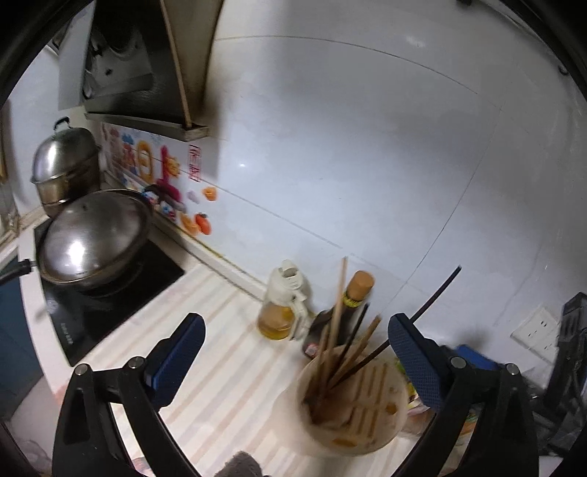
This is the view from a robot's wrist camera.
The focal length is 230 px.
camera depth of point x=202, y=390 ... 331 mm.
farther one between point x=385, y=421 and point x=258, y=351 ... Point x=258, y=351.
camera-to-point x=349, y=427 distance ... 181 mm.
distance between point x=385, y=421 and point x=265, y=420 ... 232 mm.
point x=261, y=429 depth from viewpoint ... 301 mm.
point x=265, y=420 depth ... 316 mm.
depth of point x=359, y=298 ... 310 mm.
